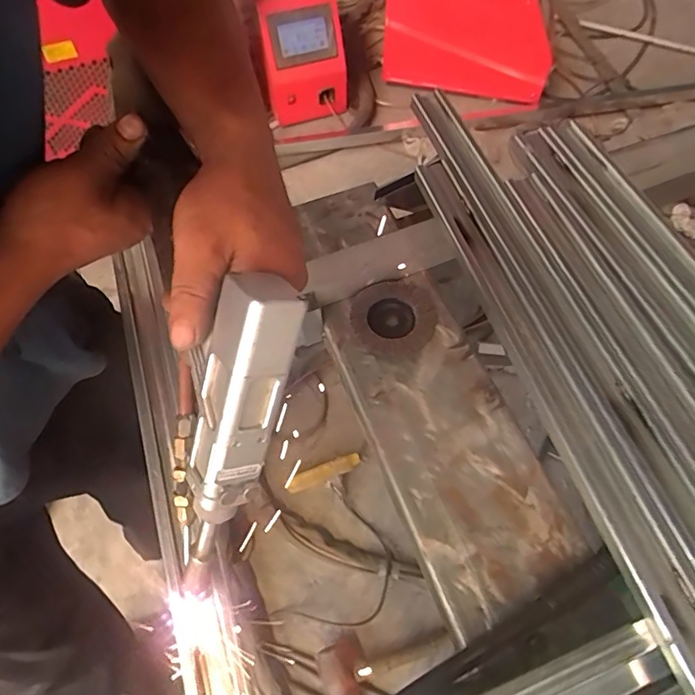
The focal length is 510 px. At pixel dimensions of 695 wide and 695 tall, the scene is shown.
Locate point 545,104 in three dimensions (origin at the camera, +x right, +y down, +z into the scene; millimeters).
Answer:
(837, -1029, 2164)

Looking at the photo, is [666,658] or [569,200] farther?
[569,200]

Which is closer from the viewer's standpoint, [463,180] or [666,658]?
[666,658]

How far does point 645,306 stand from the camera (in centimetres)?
47.0

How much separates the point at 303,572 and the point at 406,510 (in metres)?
0.723

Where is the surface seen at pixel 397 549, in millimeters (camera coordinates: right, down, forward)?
(109, 437, 1120)

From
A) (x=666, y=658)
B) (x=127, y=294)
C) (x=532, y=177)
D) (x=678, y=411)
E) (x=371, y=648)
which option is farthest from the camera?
(x=371, y=648)

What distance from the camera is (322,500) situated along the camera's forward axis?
119.9 centimetres

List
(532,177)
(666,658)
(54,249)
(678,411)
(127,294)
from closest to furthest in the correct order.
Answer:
1. (54,249)
2. (666,658)
3. (678,411)
4. (127,294)
5. (532,177)

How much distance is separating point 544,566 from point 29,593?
21.03 inches

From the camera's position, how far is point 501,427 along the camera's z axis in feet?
1.769

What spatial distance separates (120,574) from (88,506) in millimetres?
175

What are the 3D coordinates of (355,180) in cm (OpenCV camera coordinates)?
(2.7, -60.2, 184.0)

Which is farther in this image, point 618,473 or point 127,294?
point 127,294

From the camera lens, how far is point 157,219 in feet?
1.110

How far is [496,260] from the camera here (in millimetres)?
501

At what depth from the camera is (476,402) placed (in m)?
0.554

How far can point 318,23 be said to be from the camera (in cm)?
179.9

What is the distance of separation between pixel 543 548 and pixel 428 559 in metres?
0.107

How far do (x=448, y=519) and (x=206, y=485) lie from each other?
28.8cm

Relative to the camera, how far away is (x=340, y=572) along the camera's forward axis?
44.74 inches

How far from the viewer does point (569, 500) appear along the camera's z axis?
501mm

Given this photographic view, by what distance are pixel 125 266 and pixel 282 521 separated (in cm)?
79.6
